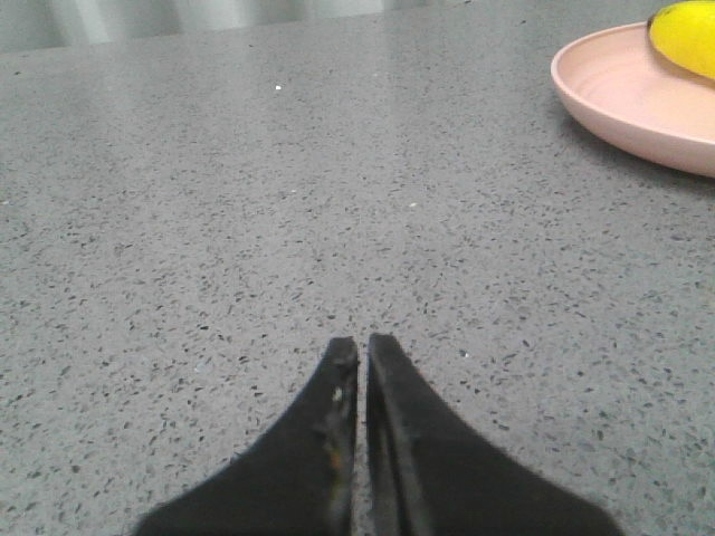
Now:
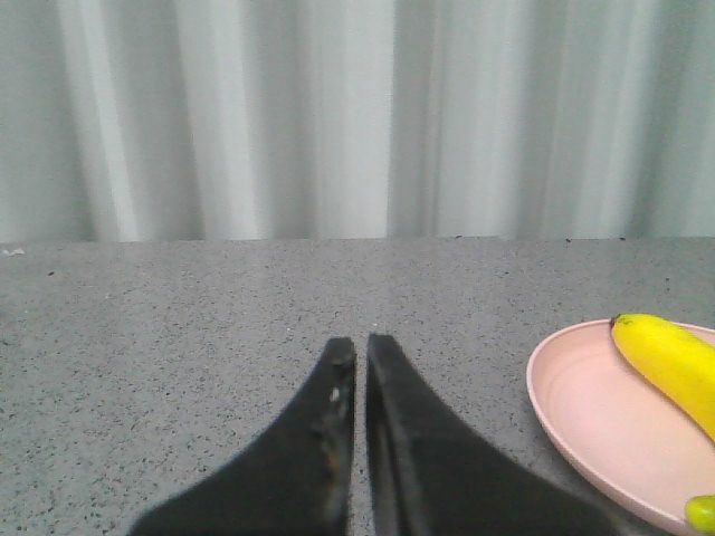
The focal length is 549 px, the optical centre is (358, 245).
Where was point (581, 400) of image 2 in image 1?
[615, 101]
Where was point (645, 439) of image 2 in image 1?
[691, 122]
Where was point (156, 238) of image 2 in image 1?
[129, 35]
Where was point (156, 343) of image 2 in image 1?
[133, 109]
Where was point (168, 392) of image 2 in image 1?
[147, 142]
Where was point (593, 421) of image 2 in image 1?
[629, 115]
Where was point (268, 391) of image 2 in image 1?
[258, 132]
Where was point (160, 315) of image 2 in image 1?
[135, 89]
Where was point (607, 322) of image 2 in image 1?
[643, 24]
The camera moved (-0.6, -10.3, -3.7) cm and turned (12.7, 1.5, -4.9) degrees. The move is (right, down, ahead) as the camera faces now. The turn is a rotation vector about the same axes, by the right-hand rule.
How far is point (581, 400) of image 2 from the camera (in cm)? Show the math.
In image 1: (615, 101)
Lens distortion: small
Corrected for the turn = (615, 101) rotated by (-12.7, -1.5, 4.9) degrees = (597, 247)
Parallax in y = 247 - 400 = -153 px
Pixels from centre = 247 - 245 = 2 px
Depth = (focal length * move down - pixels from centre * move ahead) / parallax = (549 * (-10.3) - 2 * (-3.7)) / (-153) = (-5654.7 - (-7.4)) / (-153) = -5647.3 / (-153) = 36.9 cm
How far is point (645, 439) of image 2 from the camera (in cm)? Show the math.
In image 1: (691, 122)
Lens distortion: small
Corrected for the turn = (691, 122) rotated by (-12.7, -1.5, 4.9) degrees = (670, 274)
Parallax in y = 274 - 439 = -165 px
Pixels from centre = 274 - 245 = 29 px
Depth = (focal length * move down - pixels from centre * move ahead) / parallax = (549 * (-10.3) - 29 * (-3.7)) / (-165) = (-5654.7 - (-107.3)) / (-165) = -5547.4 / (-165) = 33.6 cm
